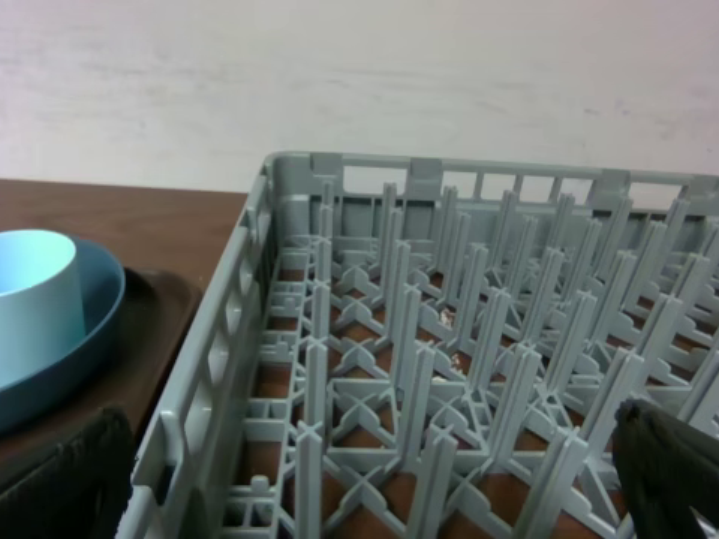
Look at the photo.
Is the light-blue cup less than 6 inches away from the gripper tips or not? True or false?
false
